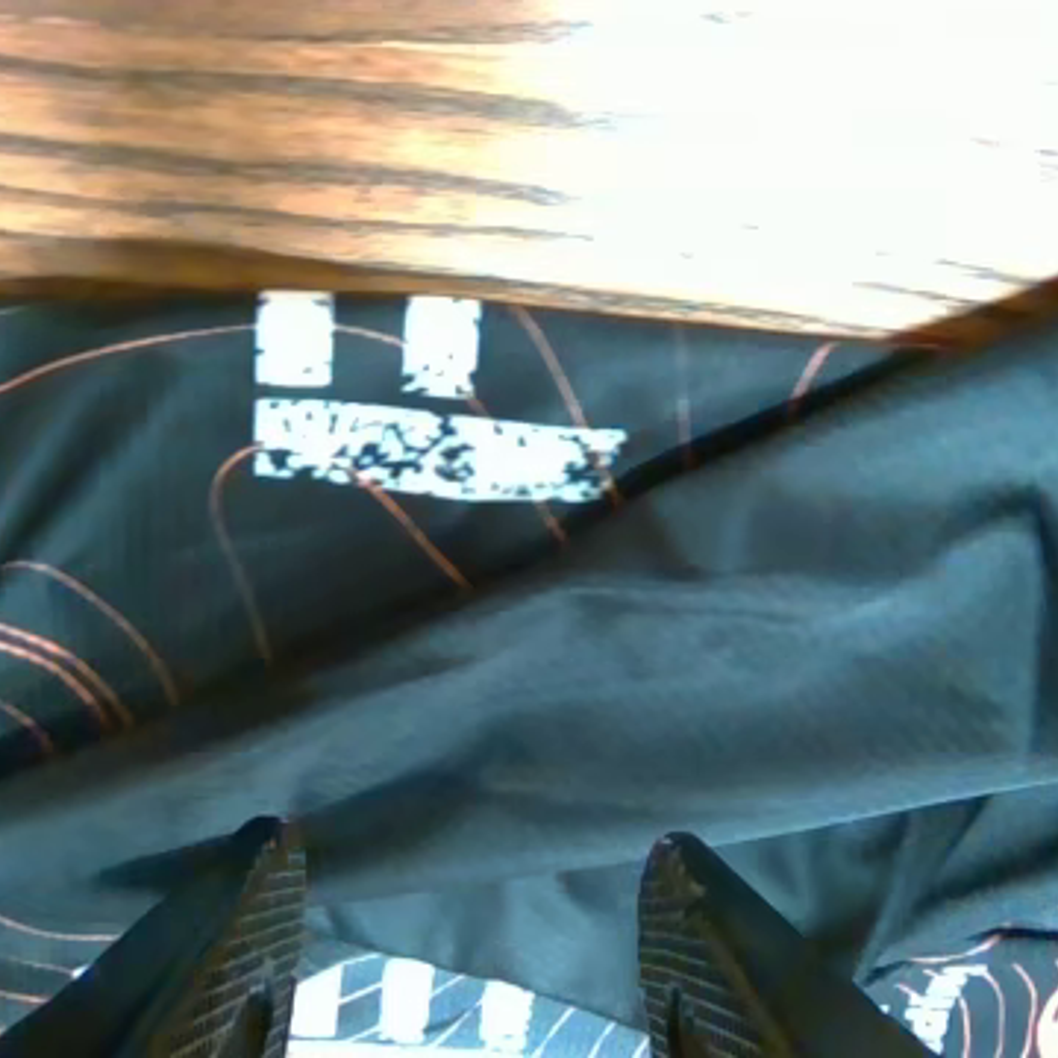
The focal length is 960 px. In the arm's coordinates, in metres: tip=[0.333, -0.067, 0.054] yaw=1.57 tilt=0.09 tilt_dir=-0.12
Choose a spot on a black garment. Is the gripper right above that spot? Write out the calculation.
Black garment: pixel (962, 636)
Where the gripper would land: (477, 588)
Gap right in the picture ~ 0.071 m
Gap up in the picture ~ -0.006 m
Picture right, in the arm's axes = (cos(yaw), sin(yaw)) = (cos(1.57), sin(1.57)) = (0.001, 1.000)
Picture up, in the arm's axes = (-sin(yaw), cos(yaw)) = (-1.000, 0.001)
Move = gap right * picture right + gap up * picture up = 0.071 * (0.001, 1.000) + (-0.006) * (-1.000, 0.001) = (0.006, 0.071) m
Target = tip + move = (0.333, -0.067) + (0.006, 0.071) = (0.339, 0.004) m
Length of the move = sqrt(0.006**2 + 0.071**2) = 0.071 m
Lined up (within 0.02 m)? 0.071 >= 0.02, so no
